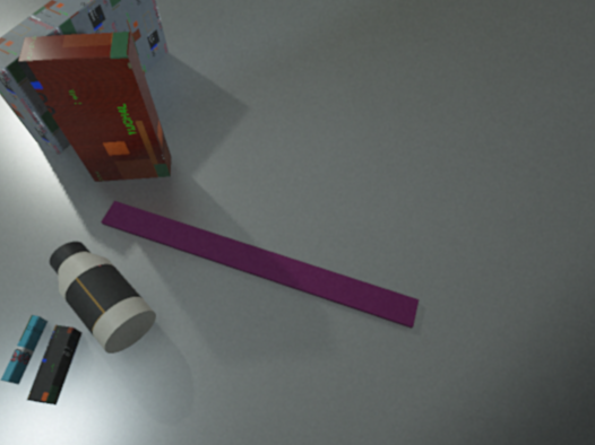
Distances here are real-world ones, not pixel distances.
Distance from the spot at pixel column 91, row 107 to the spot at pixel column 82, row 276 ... 12.8 centimetres
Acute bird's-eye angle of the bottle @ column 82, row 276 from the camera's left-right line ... 44°
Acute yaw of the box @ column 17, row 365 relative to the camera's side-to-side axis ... 81°
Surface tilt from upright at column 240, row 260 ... 90°
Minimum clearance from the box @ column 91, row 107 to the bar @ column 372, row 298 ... 2.6 centimetres
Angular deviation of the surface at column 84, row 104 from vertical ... 0°
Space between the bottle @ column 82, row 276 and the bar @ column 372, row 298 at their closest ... 3.3 centimetres
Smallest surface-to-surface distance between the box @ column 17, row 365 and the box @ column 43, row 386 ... 1.6 centimetres
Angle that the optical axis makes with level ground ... 59°
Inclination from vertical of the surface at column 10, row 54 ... 89°
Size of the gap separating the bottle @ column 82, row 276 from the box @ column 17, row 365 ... 2.3 centimetres
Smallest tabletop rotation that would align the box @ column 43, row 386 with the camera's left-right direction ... 84°
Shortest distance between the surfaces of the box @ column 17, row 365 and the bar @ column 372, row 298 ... 9.4 centimetres
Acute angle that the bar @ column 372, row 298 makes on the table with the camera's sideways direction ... 18°
